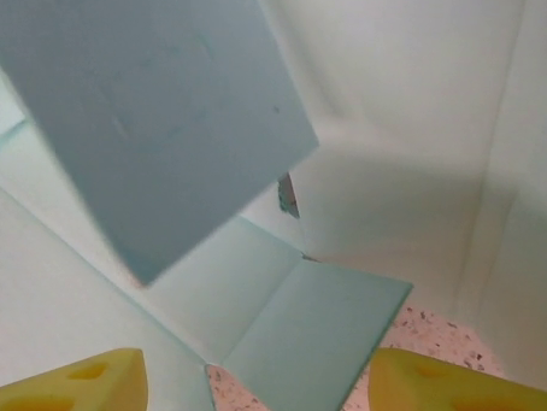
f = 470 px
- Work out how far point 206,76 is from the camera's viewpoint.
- About 0.060 m
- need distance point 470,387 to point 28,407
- About 0.069 m
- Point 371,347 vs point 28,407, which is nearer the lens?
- Point 28,407
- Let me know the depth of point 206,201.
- About 0.060 m
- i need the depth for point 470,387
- About 0.075 m
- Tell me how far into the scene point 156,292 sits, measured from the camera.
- About 0.139 m
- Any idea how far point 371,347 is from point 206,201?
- About 0.059 m
